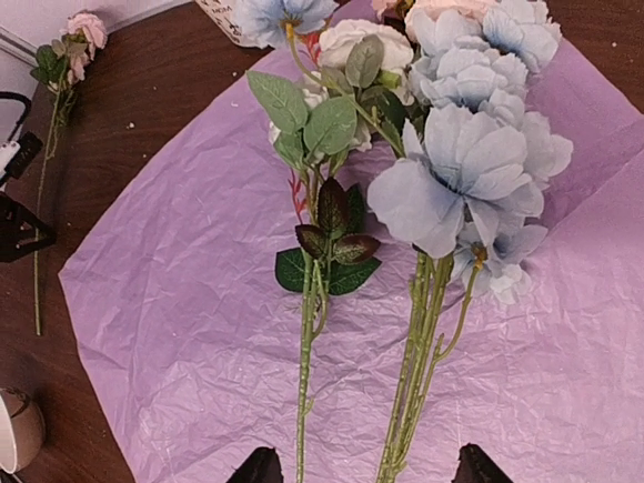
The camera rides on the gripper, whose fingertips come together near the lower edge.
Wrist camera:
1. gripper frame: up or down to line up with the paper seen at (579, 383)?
down
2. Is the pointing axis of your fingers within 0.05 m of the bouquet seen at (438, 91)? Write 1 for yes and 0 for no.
0
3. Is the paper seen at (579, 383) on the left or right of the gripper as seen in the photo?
right
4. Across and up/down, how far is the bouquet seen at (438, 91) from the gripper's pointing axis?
right by 3.8 cm, up by 9.7 cm
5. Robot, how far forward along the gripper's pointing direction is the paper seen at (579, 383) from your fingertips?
10.0 cm
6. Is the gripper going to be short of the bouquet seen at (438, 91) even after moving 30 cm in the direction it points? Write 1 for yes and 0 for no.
0
